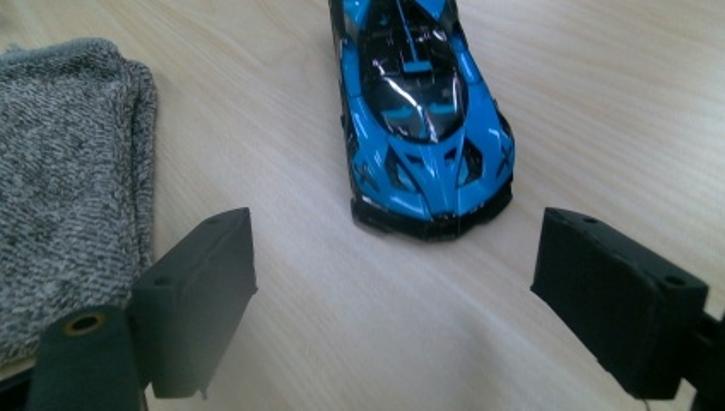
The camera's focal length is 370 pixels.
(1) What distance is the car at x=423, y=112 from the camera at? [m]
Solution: 0.157
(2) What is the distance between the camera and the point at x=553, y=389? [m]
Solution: 0.121
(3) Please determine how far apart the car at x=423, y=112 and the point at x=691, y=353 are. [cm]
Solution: 11.8
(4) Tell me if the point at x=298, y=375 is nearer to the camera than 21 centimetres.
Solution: yes
